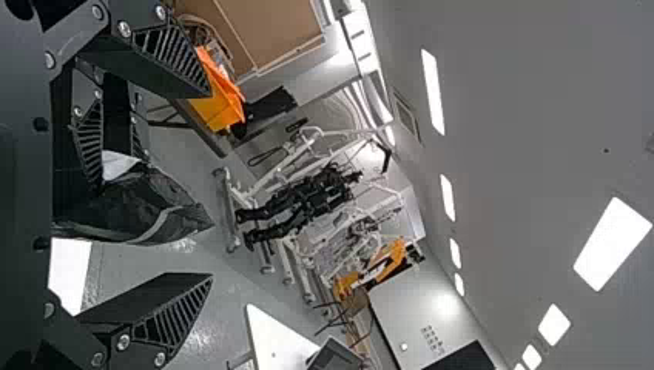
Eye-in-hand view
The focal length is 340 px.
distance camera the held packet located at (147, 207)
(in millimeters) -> 175 mm
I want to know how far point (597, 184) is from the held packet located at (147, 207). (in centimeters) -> 295.6 cm
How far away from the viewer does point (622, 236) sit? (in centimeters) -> 230.2 cm
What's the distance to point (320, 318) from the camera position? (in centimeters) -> 457.5 cm
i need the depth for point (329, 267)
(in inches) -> 222.8 in
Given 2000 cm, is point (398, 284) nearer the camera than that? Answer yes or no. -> yes
